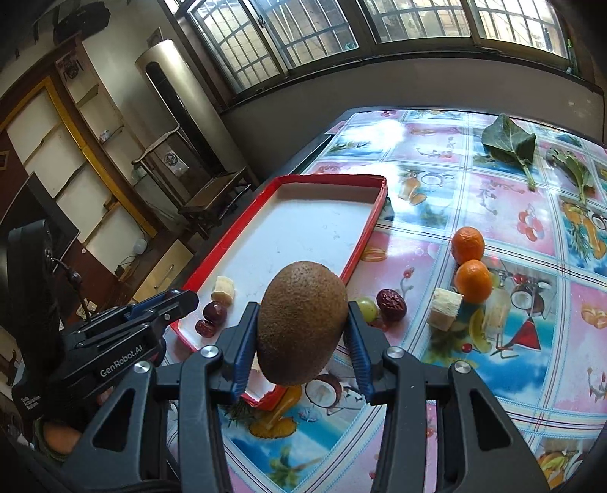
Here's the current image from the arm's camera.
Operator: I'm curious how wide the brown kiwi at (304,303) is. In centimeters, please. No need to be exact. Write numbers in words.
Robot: four centimetres
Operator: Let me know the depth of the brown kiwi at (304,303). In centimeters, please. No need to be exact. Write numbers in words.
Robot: nine centimetres
